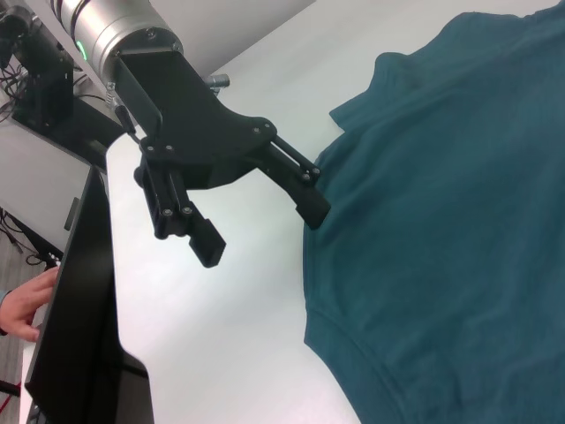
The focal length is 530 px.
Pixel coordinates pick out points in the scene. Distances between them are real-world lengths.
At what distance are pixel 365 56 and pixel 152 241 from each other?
0.295 metres

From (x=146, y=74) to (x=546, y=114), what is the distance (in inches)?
10.89

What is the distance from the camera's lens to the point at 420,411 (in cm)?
28.7

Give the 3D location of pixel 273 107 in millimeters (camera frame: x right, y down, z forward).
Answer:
(-17, -120, 605)

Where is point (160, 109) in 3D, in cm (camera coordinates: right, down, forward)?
(-7.2, -5.9, 30.2)

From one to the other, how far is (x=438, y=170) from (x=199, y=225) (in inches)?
8.10

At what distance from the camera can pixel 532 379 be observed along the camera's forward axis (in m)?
0.269

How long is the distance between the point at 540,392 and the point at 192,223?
19.1cm

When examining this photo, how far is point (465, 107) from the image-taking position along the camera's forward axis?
0.431m

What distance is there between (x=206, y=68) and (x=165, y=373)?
1.689ft

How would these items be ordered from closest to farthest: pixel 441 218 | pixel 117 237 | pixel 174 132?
pixel 174 132, pixel 441 218, pixel 117 237

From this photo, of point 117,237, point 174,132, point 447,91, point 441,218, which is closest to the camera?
point 174,132

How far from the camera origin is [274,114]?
0.591 meters

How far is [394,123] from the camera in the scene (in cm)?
45.6

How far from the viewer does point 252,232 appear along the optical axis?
0.468 meters

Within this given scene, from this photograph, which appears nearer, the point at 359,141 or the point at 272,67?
the point at 359,141

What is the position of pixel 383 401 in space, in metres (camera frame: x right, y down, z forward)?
(0.053, 0.105, 0.301)

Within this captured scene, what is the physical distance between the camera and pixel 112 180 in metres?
0.685

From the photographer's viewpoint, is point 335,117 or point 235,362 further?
point 335,117

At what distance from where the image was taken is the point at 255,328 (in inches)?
15.31

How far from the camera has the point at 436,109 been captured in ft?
1.460

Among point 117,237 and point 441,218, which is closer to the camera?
point 441,218
